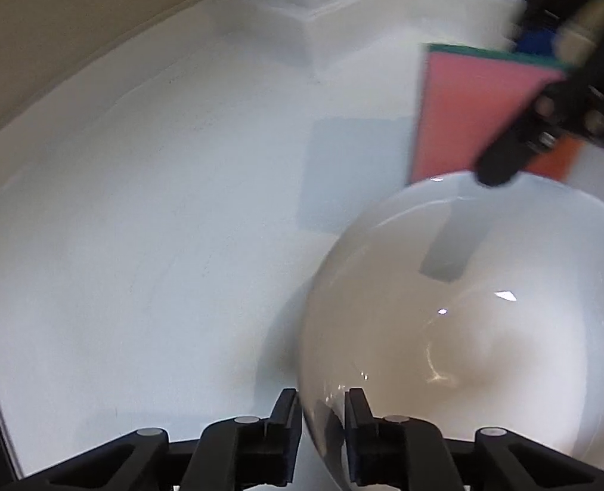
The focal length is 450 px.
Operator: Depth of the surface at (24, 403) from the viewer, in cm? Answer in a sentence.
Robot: The z-distance from the camera to the surface at (24, 403) is 23.6 centimeters.
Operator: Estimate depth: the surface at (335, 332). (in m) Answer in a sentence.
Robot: The z-distance from the camera to the surface at (335, 332) is 0.168 meters.
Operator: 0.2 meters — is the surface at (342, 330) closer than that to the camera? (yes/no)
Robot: yes
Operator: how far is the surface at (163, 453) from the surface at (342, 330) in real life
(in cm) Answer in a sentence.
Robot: The surface at (342, 330) and the surface at (163, 453) sit about 9.8 centimeters from each other.
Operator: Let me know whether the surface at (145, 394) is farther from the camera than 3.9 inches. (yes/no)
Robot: yes
